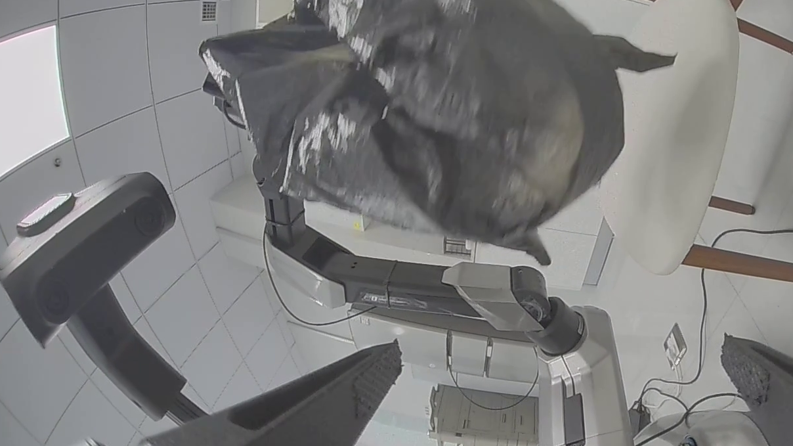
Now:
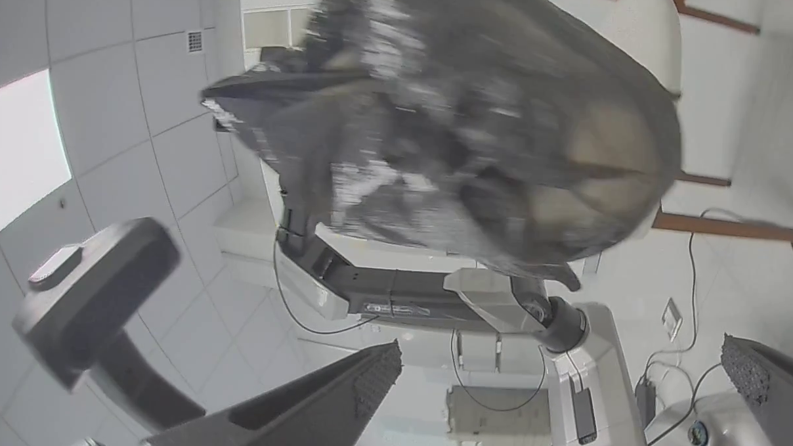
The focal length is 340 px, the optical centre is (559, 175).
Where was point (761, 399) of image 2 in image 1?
on the gripper
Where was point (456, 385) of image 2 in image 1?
[442, 385]
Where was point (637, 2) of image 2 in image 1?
[686, 1]
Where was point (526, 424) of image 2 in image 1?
[511, 430]
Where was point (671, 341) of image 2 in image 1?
[672, 370]
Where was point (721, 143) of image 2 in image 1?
[748, 166]
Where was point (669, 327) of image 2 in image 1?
[672, 354]
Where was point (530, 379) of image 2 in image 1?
[520, 386]
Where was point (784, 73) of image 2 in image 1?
out of view
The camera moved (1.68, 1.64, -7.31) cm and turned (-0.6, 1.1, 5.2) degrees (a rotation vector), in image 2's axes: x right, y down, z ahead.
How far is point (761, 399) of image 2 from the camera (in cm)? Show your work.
In image 1: it moves with the camera, so can't triangulate
Depth: about 6.8 cm
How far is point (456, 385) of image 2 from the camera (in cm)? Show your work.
In image 1: (442, 385)
Lens distortion: too large to triangulate
Depth: about 291.1 cm
